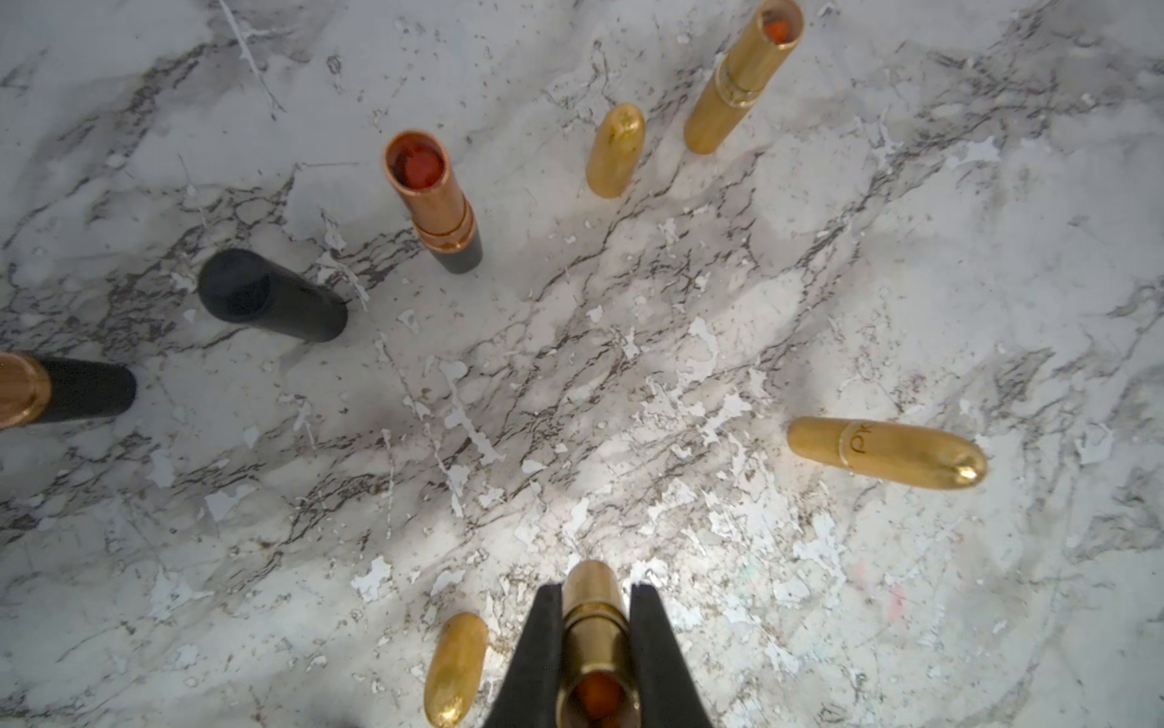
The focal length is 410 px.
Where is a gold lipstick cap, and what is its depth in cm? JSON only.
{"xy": [620, 138], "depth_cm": 14.2}
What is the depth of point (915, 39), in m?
0.199
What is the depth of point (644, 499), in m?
0.173
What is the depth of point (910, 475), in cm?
13.0
